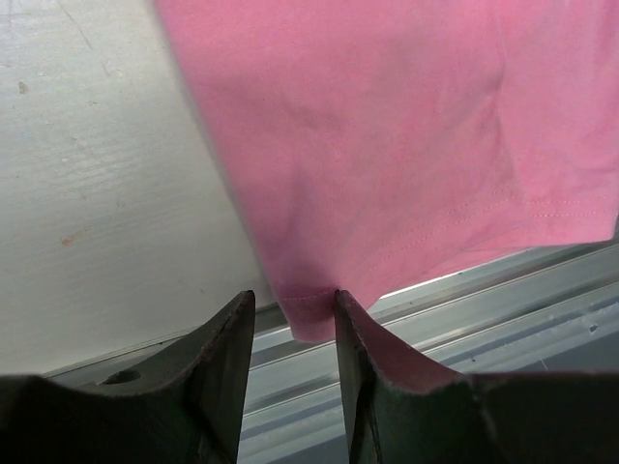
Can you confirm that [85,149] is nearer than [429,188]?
Yes

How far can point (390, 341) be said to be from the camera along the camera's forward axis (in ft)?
0.309

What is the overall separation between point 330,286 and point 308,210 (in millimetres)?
35

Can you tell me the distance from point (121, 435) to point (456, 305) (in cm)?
18.3

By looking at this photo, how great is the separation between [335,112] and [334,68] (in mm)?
15

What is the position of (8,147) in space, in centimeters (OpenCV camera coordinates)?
(-10.0, -2.8, 12.1)

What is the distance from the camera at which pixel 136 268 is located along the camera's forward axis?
14.9 centimetres

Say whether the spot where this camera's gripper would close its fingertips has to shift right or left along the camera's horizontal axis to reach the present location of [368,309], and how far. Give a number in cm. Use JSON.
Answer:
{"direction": "right", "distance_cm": 3.4}

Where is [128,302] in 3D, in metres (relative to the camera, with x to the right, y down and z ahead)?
(-0.077, 0.028, 0.154)

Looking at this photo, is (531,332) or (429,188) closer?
(429,188)

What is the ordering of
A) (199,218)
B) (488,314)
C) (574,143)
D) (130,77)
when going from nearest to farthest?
(130,77)
(199,218)
(574,143)
(488,314)

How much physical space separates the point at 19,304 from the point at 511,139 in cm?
21.1

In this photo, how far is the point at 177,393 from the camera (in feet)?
0.203

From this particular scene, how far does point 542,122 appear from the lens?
165 millimetres

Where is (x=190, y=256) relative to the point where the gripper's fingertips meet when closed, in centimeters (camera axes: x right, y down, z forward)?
(-4.3, -1.6, 0.4)

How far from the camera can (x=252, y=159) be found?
0.137 m

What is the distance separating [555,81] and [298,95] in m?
0.114

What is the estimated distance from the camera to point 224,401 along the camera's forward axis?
0.309 feet

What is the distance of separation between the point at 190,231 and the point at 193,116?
0.044 metres

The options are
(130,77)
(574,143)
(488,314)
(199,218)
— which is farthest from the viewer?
(488,314)

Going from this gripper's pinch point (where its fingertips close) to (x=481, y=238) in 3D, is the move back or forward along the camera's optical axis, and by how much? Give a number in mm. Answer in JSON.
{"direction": "forward", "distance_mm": 25}

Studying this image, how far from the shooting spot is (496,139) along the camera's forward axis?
0.524ft

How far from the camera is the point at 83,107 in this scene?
0.121 metres

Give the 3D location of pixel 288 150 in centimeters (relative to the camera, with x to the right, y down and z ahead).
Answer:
(-1.0, -3.1, 13.6)

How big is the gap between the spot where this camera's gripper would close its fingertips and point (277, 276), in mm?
13

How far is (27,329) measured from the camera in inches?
5.81
